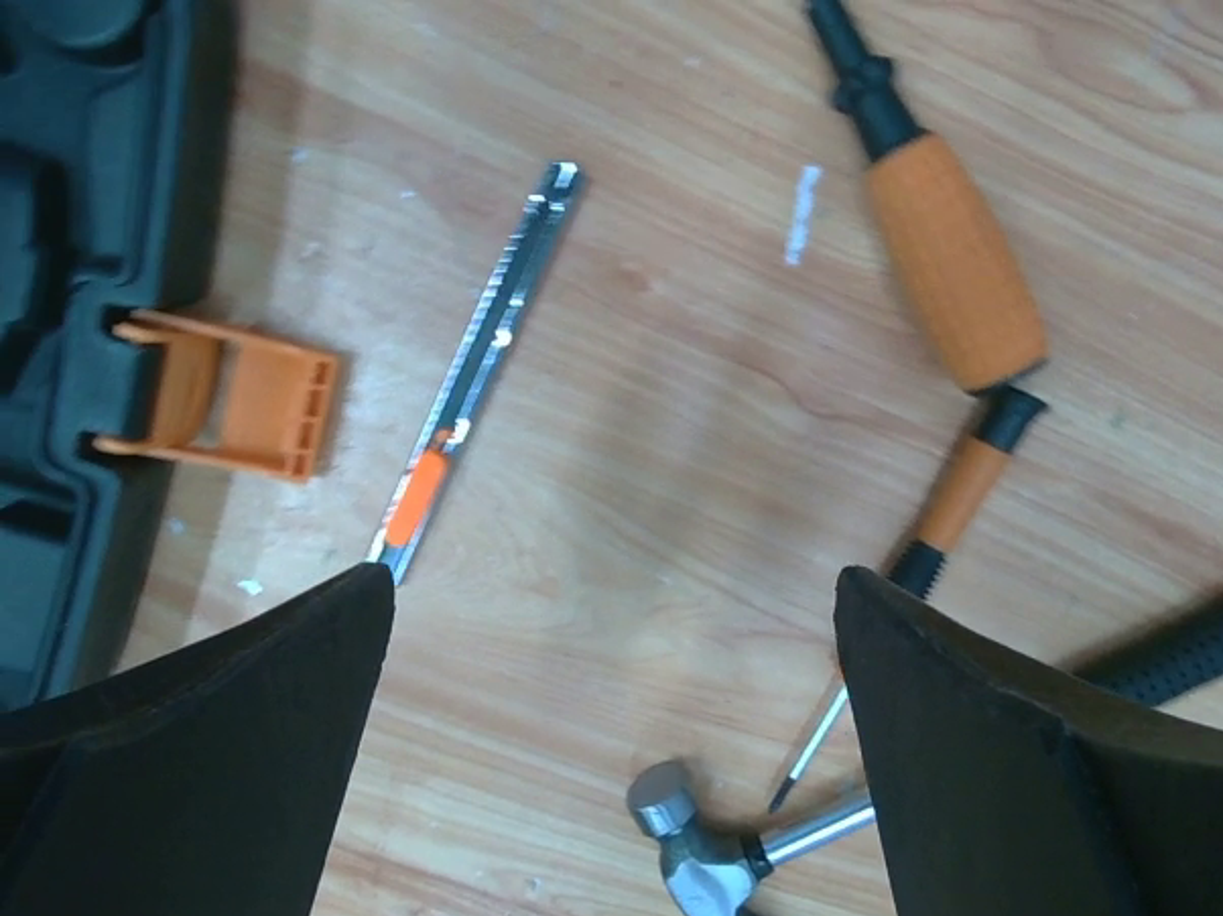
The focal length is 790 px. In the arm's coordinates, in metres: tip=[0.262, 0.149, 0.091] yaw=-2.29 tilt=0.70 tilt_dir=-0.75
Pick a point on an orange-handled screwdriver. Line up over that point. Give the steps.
Orange-handled screwdriver: at (955, 263)
Spot straight below the gripper: (615, 506)
Offset right in the image ≈ 0.082 m
Offset up in the image ≈ 0.064 m
Image right, in the arm's axes = (cos(yaw), sin(yaw)) = (cos(-2.29), sin(-2.29)) = (-0.659, -0.752)
Image up, in the arm's axes = (-sin(yaw), cos(yaw)) = (0.752, -0.659)
Move = offset right · image right + offset up · image up = 0.082 · (-0.659, -0.752) + 0.064 · (0.752, -0.659) = (-0.006, -0.104) m
Target = tip + move = (0.262, 0.149) + (-0.006, -0.104) = (0.256, 0.045) m
Distance to move = √((-0.006)² + (-0.104)²) = 0.104 m
Lined up already (within 0.02 m)? 0.104 ≥ 0.02, so no
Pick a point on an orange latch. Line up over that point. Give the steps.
Orange latch: at (277, 395)
Spot straight below the gripper: (615, 506)
Offset right in the image ≈ -0.090 m
Offset up in the image ≈ 0.031 m
Image right, in the arm's axes = (cos(yaw), sin(yaw)) = (cos(-2.29), sin(-2.29)) = (-0.659, -0.752)
Image up, in the arm's axes = (-sin(yaw), cos(yaw)) = (0.752, -0.659)
Move = offset right · image right + offset up · image up = -0.090 · (-0.659, -0.752) + 0.031 · (0.752, -0.659) = (0.083, 0.047) m
Target = tip + move = (0.262, 0.149) + (0.083, 0.047) = (0.345, 0.196) m
Distance to move = √(0.083² + 0.047²) = 0.095 m
Lined up already (within 0.02 m)? 0.095 ≥ 0.02, so no
